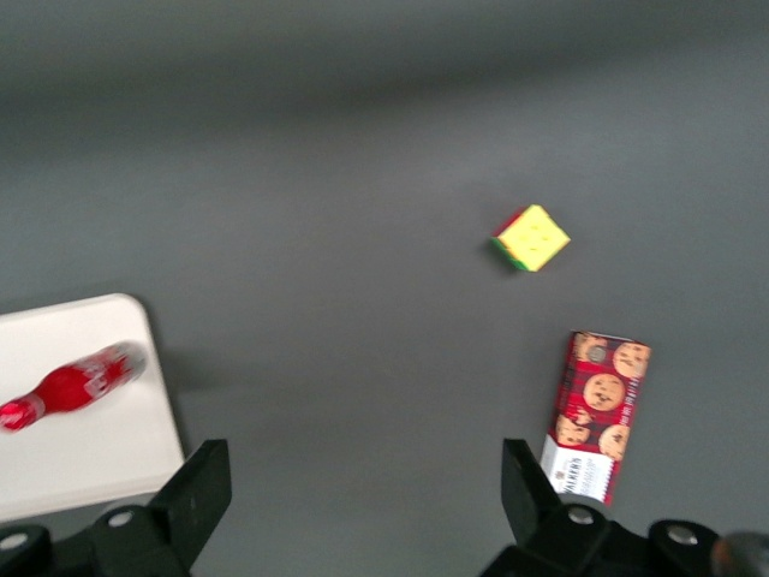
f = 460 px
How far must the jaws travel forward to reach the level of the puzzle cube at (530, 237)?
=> Estimated 39.0 centimeters.
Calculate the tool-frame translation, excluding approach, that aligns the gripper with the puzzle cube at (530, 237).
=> Shift 16.9 centimeters to the right and 6.3 centimeters up.
